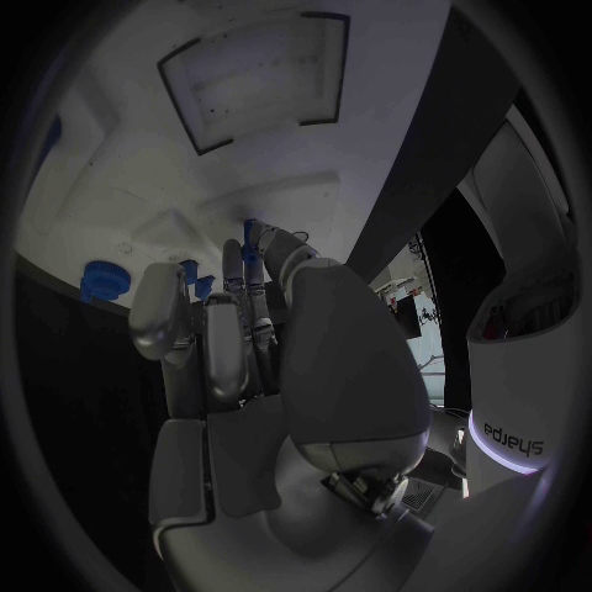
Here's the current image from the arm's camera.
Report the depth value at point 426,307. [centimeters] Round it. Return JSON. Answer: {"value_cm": 243}
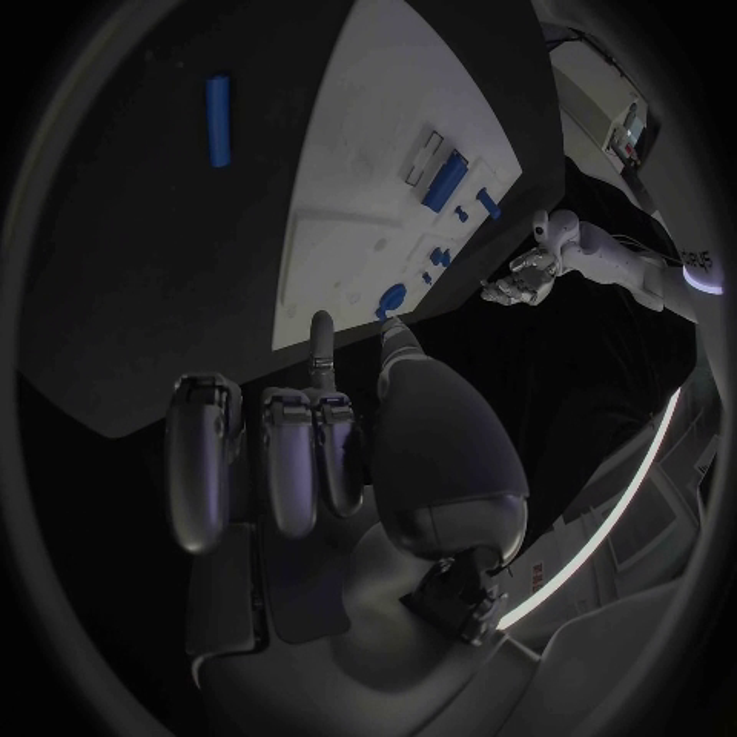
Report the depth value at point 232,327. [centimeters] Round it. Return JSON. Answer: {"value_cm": 24}
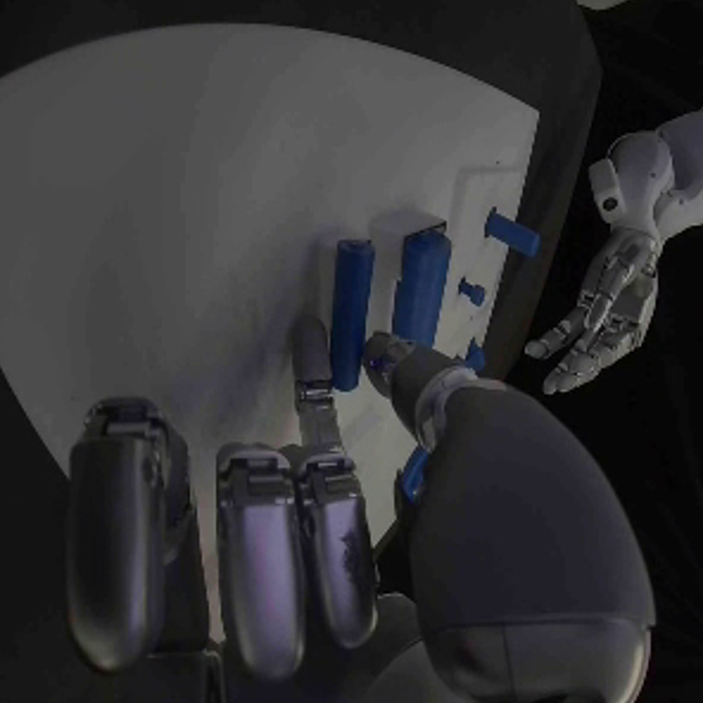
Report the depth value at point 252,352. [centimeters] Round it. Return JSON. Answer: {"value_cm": 12}
